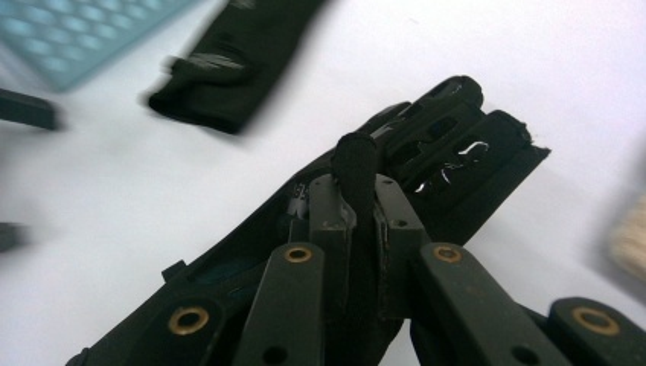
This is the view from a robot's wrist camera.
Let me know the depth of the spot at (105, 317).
The camera is 168mm from the spot at (105, 317).
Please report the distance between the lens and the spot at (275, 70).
Roughly 228mm from the viewpoint.
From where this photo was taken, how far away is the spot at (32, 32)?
Around 231mm.
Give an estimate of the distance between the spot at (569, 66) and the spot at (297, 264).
Straight line: 238mm.
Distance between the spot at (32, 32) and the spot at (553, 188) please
The distance is about 346mm.
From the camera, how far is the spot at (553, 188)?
Estimated at 171mm.
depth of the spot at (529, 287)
Around 148mm.
